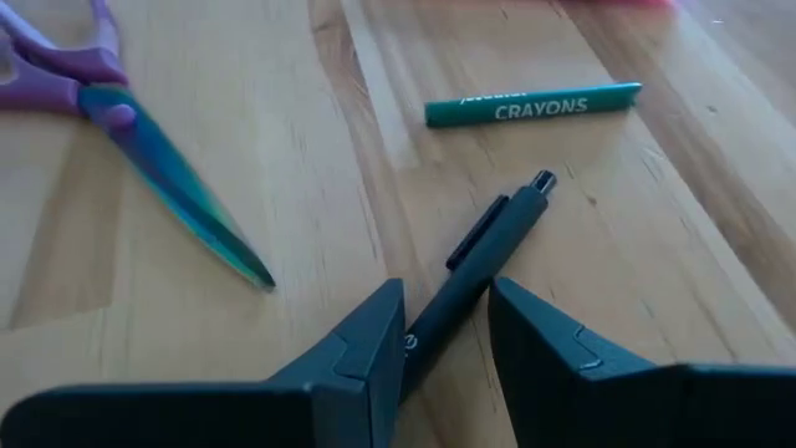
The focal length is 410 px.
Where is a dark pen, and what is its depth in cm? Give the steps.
Location: (479, 260)
Edges: (446, 265), (483, 291)
Apparent size = √((483 - 446)² + (291 - 265)²) = 45 px
True size ≈ 1.3 cm
Depth = focal length · true size / apparent size = 410 · 1.3 / 45 = 11.8 cm
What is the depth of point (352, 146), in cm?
14.3
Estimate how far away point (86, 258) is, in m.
0.133
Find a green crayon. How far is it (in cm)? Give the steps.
Location: (534, 105)
Edges: (424, 116), (637, 94)
Apparent size = √((637 - 424)² + (116 - 94)²) = 214 px
True size ≈ 7.3 cm
Depth = focal length · true size / apparent size = 410 · 7.3 / 214 = 14.0 cm
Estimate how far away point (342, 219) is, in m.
0.131
